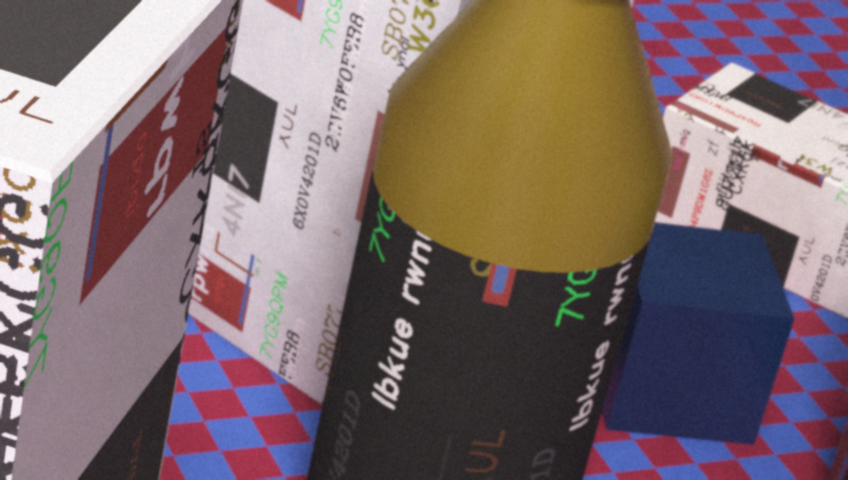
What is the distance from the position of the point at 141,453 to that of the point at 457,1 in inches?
8.78

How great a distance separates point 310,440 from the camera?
632 millimetres

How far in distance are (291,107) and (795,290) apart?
187 millimetres

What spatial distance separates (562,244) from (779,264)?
0.746ft

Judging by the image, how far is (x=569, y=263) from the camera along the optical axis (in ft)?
1.72

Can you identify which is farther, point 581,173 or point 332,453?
point 332,453

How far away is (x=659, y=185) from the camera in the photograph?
53.2 cm

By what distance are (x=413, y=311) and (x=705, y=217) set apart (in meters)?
0.23

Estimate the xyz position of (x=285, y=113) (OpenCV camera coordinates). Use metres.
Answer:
(-0.034, -0.031, 0.623)

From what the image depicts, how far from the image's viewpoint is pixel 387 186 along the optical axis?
1.753 feet

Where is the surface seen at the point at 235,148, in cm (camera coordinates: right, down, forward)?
(-4.7, -2.3, 63.8)

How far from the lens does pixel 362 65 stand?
0.60 meters

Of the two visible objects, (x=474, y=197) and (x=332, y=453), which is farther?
(x=332, y=453)

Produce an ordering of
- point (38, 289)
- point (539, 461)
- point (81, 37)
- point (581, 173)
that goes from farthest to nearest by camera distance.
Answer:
point (539, 461) → point (581, 173) → point (81, 37) → point (38, 289)

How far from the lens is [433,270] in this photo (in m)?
0.53

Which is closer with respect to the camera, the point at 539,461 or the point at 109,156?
the point at 109,156

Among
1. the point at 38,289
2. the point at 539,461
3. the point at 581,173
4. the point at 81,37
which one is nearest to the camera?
the point at 38,289

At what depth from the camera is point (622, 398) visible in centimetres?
65.6

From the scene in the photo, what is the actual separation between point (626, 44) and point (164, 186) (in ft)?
0.65

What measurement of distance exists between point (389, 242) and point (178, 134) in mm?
199

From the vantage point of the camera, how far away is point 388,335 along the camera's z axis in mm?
543

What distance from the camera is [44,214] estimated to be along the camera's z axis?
0.967 ft

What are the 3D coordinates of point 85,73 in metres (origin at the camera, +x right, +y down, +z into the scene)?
(-0.041, -0.020, 0.314)
